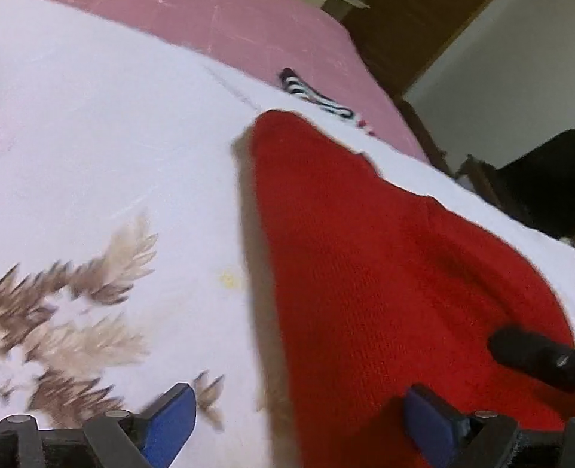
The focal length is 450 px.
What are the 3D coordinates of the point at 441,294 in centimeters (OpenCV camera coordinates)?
(7.9, 3.0, 22.0)

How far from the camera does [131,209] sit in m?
0.19

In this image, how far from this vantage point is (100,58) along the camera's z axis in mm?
257

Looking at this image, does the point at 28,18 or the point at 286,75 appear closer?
the point at 28,18

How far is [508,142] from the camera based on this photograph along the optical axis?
2.61 meters

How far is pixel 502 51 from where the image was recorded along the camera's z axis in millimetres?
2766

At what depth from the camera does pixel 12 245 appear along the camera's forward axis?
14.8cm

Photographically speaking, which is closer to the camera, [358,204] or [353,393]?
[353,393]

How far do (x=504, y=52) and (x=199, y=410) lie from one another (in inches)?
130.82

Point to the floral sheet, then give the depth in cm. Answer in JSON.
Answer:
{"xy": [4, 140], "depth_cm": 17.5}

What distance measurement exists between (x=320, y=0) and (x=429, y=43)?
1.17 m

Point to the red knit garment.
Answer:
(381, 254)

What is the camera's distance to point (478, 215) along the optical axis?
1.496 ft

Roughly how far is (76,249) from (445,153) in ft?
10.48

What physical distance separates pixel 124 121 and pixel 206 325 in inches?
4.88

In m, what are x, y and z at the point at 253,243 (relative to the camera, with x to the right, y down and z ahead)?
(-0.017, 0.005, 0.224)

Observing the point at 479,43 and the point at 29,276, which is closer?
the point at 29,276

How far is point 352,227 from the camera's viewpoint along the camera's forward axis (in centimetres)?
19.6

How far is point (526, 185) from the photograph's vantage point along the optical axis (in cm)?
217.1
